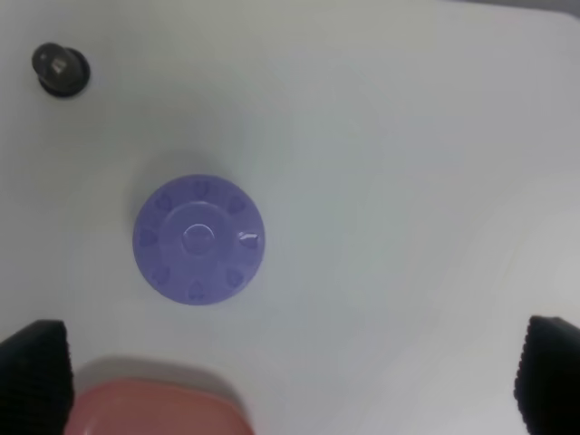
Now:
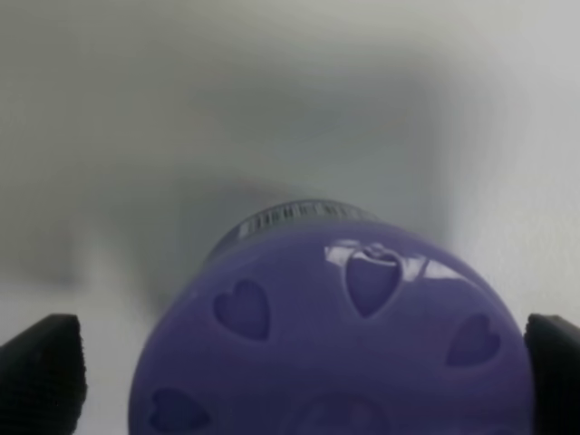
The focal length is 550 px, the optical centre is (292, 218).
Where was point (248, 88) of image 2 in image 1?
[165, 159]
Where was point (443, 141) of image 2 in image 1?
[241, 168]
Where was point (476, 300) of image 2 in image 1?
[220, 192]
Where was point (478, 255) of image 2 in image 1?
[265, 210]
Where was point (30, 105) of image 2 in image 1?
[87, 177]
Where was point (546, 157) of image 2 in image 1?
[283, 168]
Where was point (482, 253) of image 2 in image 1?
[266, 209]
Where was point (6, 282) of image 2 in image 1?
[80, 244]
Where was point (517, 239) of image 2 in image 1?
[279, 202]
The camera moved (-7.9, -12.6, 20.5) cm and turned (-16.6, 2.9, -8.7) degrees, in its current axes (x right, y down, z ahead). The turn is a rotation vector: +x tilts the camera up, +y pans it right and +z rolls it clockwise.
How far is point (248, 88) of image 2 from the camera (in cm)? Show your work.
Same point in image 1: (165, 159)
Lens distortion: small
Corrected for the turn = (165, 159) rotated by (16.6, -2.9, 8.7) degrees = (148, -37)
Parallax in y = -37 − 88 = -125 px
Pixels from centre = -37 − 218 = -255 px
Depth = (focal length × move down − pixels from centre × move ahead) / parallax = (550 × (-12.6) − (-255) × 20.5) / (-125) = (-6930 − (-5227.5)) / (-125) = -1702.5 / (-125) = 13.6 cm
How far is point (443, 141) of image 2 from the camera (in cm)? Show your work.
Same point in image 1: (241, 168)
Lens distortion: small
Corrected for the turn = (241, 168) rotated by (16.6, -2.9, 8.7) degrees = (229, -12)
Parallax in x = 229 − 443 = -214 px
Pixels from centre = 229 − 292 = -63 px
Depth = (focal length × move right − pixels from centre × move ahead) / parallax = (550 × (-7.9) − (-63) × 20.5) / (-214) = (-4345 − (-1291.5)) / (-214) = -3053.5 / (-214) = 14.3 cm
